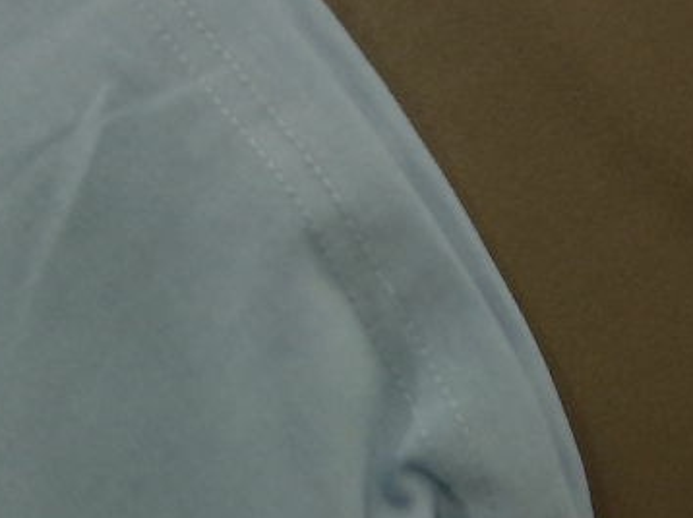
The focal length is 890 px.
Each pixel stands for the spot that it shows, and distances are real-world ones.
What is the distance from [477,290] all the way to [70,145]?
8.3cm

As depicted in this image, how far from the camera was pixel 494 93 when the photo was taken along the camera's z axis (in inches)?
6.75

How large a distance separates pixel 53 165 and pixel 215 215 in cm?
3.4

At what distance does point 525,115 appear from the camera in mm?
171

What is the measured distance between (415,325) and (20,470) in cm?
8.2

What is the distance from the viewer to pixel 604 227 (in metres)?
0.171

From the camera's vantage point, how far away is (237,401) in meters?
0.171

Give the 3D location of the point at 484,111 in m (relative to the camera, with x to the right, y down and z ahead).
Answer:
(0.026, -0.028, 0.172)

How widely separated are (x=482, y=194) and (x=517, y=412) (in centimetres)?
4.1

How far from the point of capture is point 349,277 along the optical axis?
17.1cm

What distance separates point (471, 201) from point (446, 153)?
10 mm

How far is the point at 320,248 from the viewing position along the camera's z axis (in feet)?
0.561

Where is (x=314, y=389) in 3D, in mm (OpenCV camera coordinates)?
(-6, 25, 170)

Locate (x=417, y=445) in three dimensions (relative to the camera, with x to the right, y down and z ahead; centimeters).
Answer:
(1.3, 3.4, 16.5)

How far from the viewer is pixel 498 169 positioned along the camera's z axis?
0.171 m

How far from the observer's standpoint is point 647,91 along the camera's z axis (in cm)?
16.9

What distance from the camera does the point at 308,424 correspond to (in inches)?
6.66

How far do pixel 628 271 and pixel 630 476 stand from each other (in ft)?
0.123
